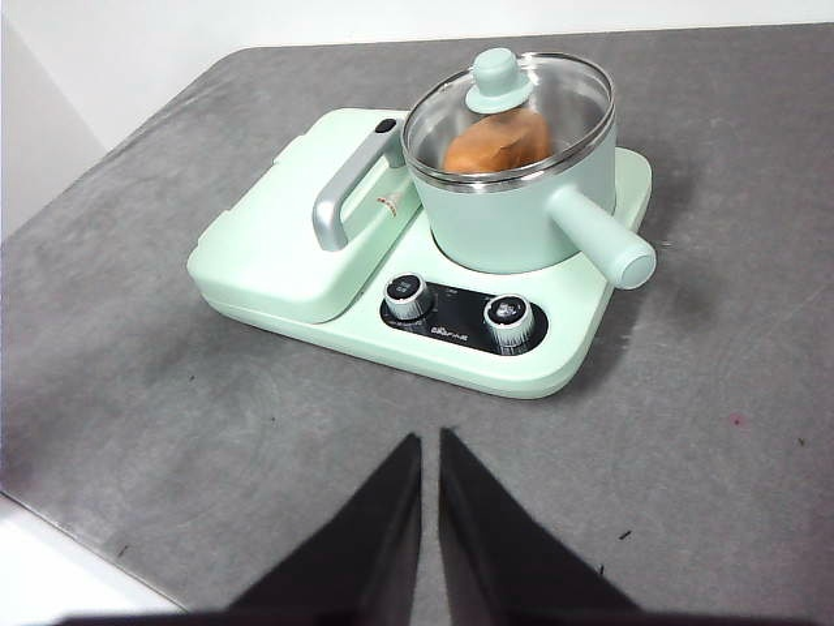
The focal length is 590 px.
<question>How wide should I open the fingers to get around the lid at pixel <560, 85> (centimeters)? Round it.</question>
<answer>9cm</answer>
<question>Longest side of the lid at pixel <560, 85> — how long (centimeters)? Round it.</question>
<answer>15cm</answer>
